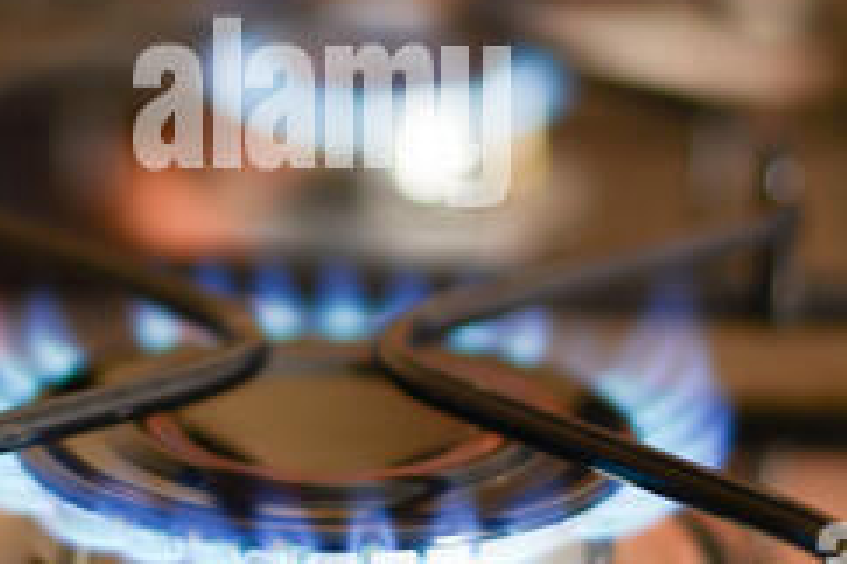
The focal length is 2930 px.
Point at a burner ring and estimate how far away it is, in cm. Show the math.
Position in the image: (320, 523)
Edge pixels: (40, 523), (600, 544)
Apparent span = sqrt((600 - 40)^2 + (544 - 523)^2) = 560 px
Physical span: about 7.2 cm
Depth = focal length * physical span / apparent span = 2930 * 7.2 / 560 = 37.7 cm
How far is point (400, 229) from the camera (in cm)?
51.8
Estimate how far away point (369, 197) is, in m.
0.525
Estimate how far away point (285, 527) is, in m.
0.371
